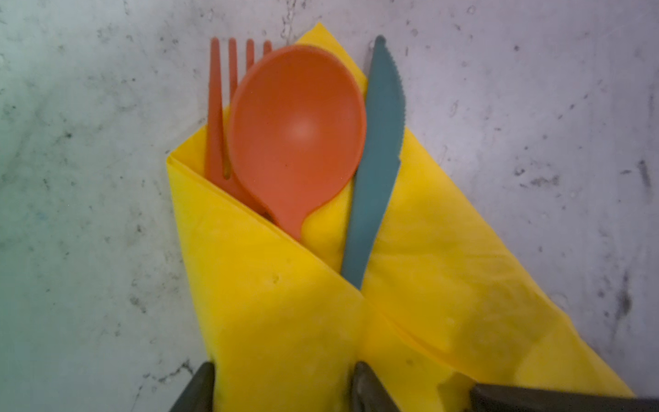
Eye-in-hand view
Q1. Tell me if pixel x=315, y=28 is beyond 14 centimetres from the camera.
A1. no

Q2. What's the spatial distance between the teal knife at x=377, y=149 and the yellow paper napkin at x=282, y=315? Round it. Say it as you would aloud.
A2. six centimetres

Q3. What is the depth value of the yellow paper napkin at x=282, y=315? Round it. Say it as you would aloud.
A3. nine centimetres

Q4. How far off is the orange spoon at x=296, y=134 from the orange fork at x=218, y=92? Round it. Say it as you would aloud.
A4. three centimetres

